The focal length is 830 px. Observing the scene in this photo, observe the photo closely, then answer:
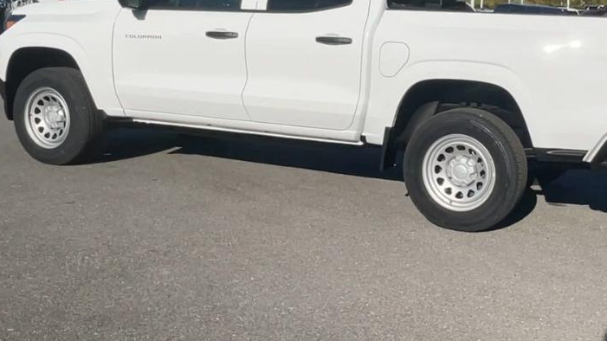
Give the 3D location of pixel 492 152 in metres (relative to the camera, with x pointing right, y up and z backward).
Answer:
(1.25, 0.12, -5.40)

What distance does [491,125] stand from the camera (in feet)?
17.7

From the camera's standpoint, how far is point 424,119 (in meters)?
5.74

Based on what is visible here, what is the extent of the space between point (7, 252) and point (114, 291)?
100cm

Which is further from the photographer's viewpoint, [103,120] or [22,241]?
[103,120]

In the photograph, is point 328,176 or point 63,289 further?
point 328,176

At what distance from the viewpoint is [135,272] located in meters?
4.87

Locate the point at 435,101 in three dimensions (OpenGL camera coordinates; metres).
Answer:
(0.94, 0.49, -5.78)

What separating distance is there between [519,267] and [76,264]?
2572 millimetres

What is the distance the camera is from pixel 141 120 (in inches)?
278

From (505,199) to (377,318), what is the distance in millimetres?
1634

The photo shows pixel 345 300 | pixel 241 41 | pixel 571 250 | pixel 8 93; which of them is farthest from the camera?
pixel 8 93

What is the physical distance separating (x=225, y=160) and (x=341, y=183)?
53.9 inches

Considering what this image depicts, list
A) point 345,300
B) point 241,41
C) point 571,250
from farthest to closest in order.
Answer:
point 241,41
point 571,250
point 345,300

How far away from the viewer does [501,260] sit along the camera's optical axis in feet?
16.6

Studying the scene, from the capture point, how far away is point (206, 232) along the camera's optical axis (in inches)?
221

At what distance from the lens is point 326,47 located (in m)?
5.95

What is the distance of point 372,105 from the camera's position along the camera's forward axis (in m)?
5.84

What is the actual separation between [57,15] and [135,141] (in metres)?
1.88

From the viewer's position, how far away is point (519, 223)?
5.89 metres

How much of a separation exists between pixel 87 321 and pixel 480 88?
114 inches

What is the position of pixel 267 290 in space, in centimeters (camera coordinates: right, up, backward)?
(-18, -64, -457)
